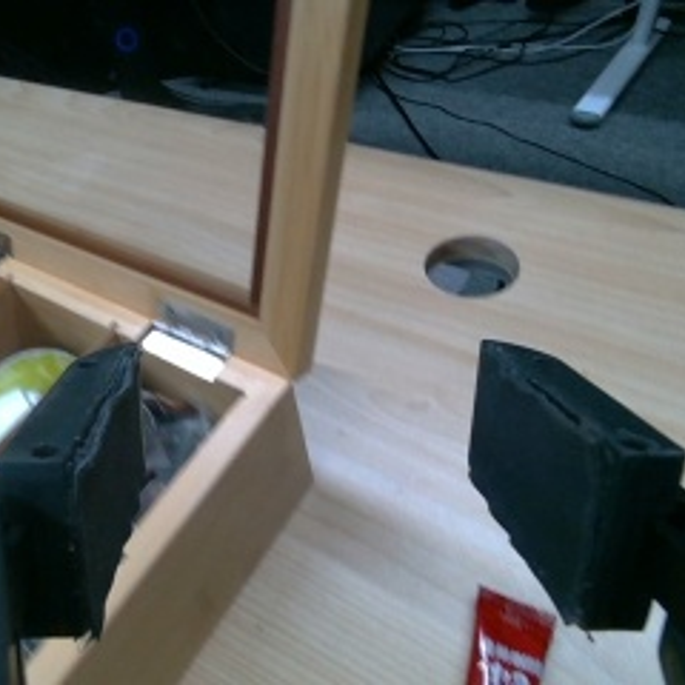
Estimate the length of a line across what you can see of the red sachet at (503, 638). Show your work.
Actual size ~ 2.6 cm
Endpoints: (474, 635), (550, 645)
Size in the image = sqrt((550 - 474)**2 + (645 - 635)**2) = 77 px
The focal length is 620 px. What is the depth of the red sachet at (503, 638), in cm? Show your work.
Distance = focal length * actual size / size in the image = 620 * 2.6 / 77 = 20.9 cm
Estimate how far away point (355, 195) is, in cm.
39.9
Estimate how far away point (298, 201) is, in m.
0.196
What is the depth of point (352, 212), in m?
0.388
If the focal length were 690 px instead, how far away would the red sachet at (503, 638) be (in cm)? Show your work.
Distance = focal length * actual size / size in the image = 690 * 2.6 / 77 = 23.3 cm
